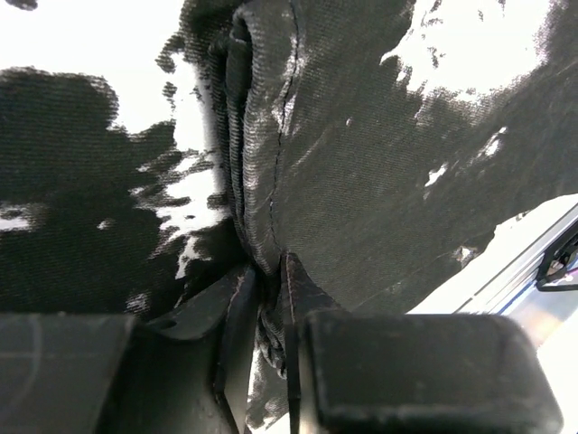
The point at 389,286 further away than the point at 446,272?
No
The point at 340,201: less than 0.18 meters from camera?
Yes
Guess how far the point at 358,152 is from the lens. Answer in a sentence.
The depth is 0.130 meters.
From the camera's point of view, is the point at 138,256 or the point at 318,258 farther away? Tell me briefly.
The point at 318,258.
Give me the direct distance from the point at 389,286 to the point at 340,201. Tell me briefly.
Roughly 0.087 meters in a straight line.
